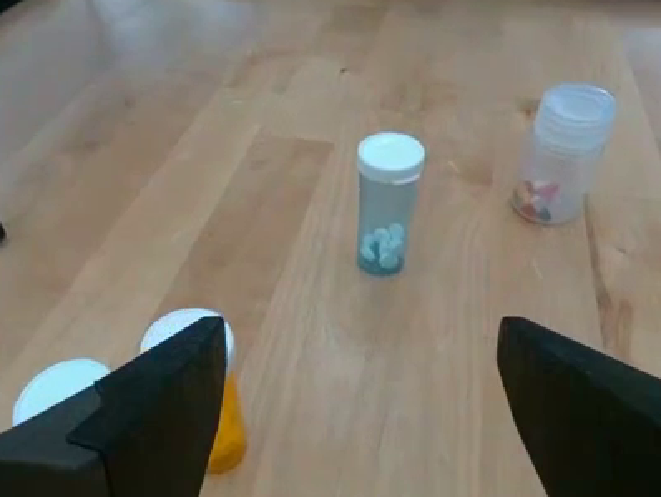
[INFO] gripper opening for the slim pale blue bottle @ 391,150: 0.9 inches.
